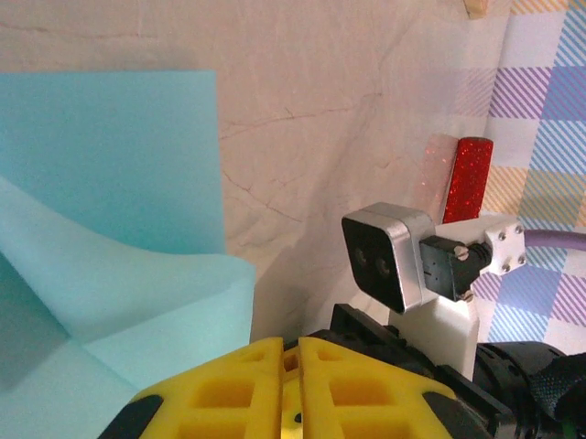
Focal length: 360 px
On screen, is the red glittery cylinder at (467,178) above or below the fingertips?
above
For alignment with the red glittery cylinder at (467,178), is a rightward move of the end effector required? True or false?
true
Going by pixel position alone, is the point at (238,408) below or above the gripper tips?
below
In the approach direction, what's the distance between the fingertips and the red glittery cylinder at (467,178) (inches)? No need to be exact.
13 inches
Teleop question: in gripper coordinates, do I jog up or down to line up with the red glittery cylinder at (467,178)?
down
